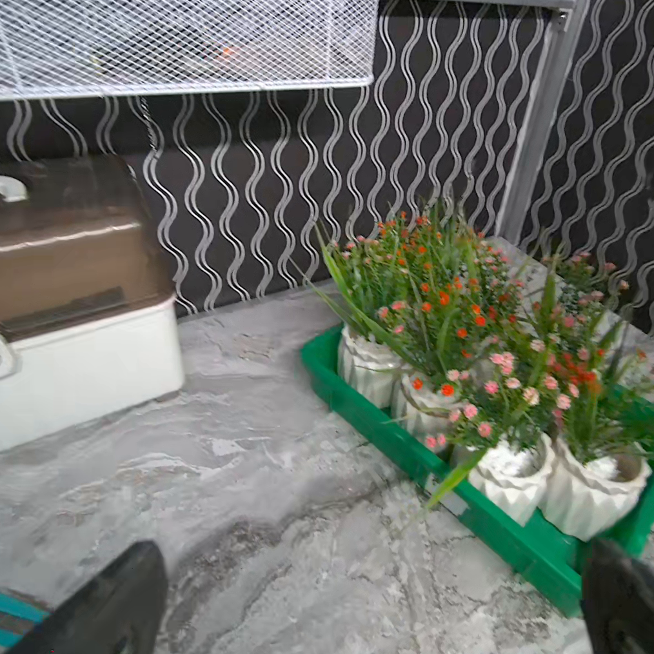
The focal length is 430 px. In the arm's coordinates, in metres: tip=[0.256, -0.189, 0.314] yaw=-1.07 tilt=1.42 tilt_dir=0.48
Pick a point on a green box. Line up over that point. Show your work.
Green box: at (545, 554)
Spot straight below the gripper: below the image
Error right in the image ≈ 0.164 m
Error up in the image ≈ 0.138 m
Image right, in the arm's axes = (cos(yaw), sin(yaw)) = (cos(-1.07), sin(-1.07)) = (0.480, -0.877)
Image up, in the arm's axes = (-sin(yaw), cos(yaw)) = (0.877, 0.480)
Move = error right × image right + error up × image up = 0.164 × (0.480, -0.877) + 0.138 × (0.877, 0.480) = (0.200, -0.078) m
New position = tip + move = (0.256, -0.189) + (0.200, -0.078) = (0.456, -0.267) m
Length of the move = √(0.200² + (-0.078)²) = 0.215 m
Already lined up (within 0.02 m)? 0.215 ≥ 0.02, so no
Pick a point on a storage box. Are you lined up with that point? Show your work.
Storage box: at (46, 269)
Spot straight below the gripper: below the image
Error right in the image ≈ -0.278 m
Error up in the image ≈ 0.288 m
Image right, in the arm's axes = (cos(yaw), sin(yaw)) = (cos(-1.07), sin(-1.07)) = (0.480, -0.877)
Image up, in the arm's axes = (-sin(yaw), cos(yaw)) = (0.877, 0.480)
Move = error right × image right + error up × image up = -0.278 × (0.480, -0.877) + 0.288 × (0.877, 0.480) = (0.119, 0.382) m
New position = tip + move = (0.256, -0.189) + (0.119, 0.382) = (0.375, 0.193) m
Length of the move = √(0.119² + 0.382²) = 0.400 m
Lined up (within 0.02 m)? 0.400 ≥ 0.02, so no
